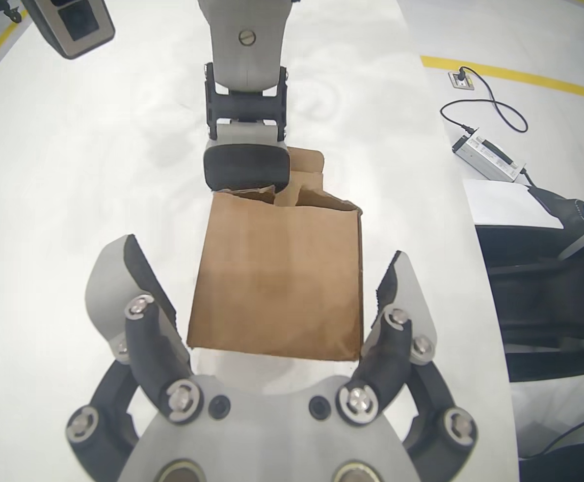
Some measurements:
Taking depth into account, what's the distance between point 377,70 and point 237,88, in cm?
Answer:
Straight line: 26.2 centimetres.
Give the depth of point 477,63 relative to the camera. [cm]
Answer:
131.1 centimetres.
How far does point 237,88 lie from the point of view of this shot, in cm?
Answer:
Estimated at 13.7 centimetres.
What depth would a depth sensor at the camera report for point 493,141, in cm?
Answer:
Looks like 109.5 centimetres.
